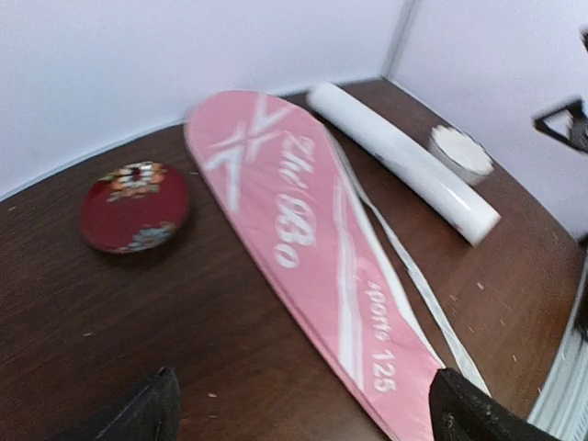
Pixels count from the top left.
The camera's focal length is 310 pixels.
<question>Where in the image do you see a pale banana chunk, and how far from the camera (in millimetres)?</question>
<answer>no pale banana chunk in this image</answer>
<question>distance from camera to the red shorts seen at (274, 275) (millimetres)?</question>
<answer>no red shorts in this image</answer>
